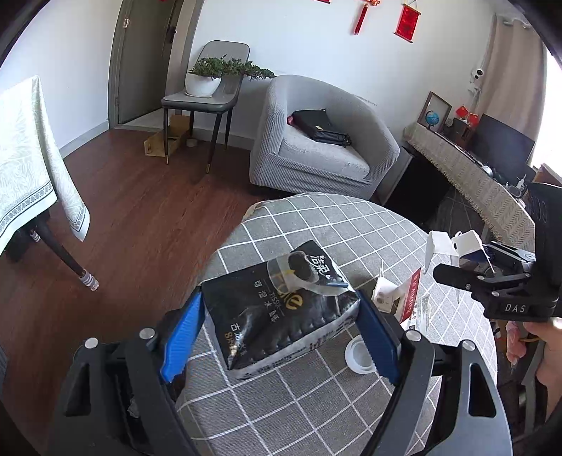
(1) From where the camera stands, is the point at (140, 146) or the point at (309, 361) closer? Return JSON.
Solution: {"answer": "point at (309, 361)"}
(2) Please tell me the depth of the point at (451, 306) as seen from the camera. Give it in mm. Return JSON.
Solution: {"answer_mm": 245}
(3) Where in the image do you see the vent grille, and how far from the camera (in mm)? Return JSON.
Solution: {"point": null, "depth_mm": null}
